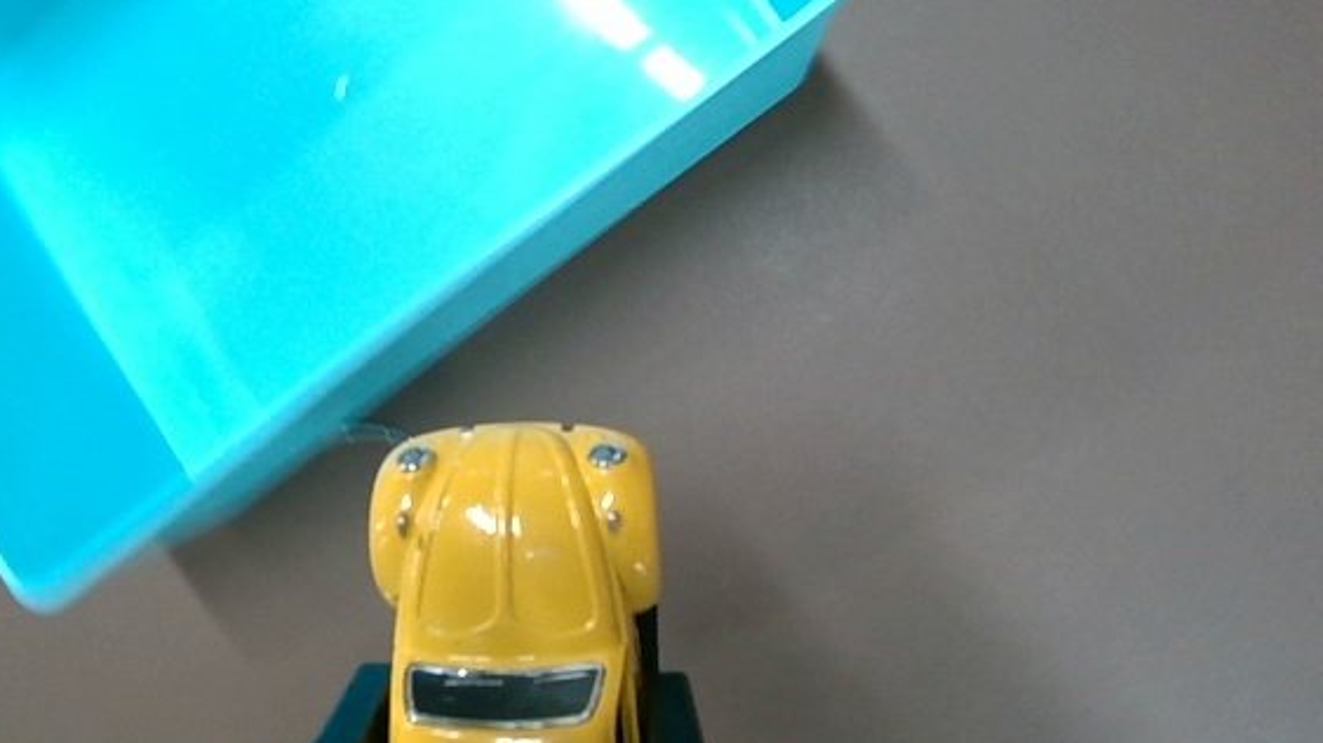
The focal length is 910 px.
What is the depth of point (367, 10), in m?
0.369
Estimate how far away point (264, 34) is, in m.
0.379
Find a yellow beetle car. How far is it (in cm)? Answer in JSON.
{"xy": [511, 539], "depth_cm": 14.5}
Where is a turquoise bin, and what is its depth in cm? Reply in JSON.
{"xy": [207, 125], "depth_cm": 38.6}
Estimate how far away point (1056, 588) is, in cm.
32.7
